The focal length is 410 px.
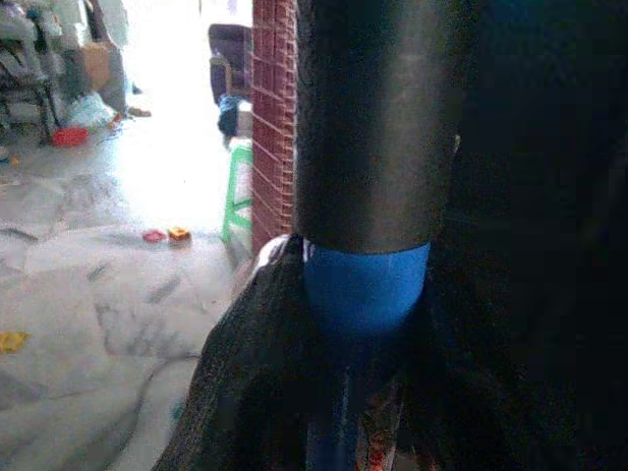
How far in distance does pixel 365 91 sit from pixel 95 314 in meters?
1.418

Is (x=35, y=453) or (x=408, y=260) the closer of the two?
(x=408, y=260)

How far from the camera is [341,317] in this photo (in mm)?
66

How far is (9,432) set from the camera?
0.926m

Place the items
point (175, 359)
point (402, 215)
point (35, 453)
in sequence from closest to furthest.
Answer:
1. point (402, 215)
2. point (35, 453)
3. point (175, 359)

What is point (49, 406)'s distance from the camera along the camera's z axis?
0.987 metres

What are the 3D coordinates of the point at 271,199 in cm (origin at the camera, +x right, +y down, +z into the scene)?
(-8.3, -6.9, 80.0)

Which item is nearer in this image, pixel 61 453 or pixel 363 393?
pixel 363 393

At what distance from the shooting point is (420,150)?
57mm

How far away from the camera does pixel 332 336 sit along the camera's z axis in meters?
0.068

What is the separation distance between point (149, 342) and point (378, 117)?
4.186 feet

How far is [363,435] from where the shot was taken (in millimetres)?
82

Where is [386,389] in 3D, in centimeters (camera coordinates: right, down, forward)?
(1.3, 2.8, 7.5)

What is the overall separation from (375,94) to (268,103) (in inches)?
28.30

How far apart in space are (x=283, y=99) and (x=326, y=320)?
2.188 ft

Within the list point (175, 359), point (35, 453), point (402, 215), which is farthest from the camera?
point (175, 359)

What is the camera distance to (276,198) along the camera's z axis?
2.533 feet

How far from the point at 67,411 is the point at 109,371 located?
12.9 cm

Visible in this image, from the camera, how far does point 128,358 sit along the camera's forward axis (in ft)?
3.718

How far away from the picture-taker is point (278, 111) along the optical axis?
2.322 feet

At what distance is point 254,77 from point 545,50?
1.542 ft

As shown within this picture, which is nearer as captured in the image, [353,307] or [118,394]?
[353,307]

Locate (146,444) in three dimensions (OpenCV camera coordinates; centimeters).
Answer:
(-37.4, 46.4, 92.4)
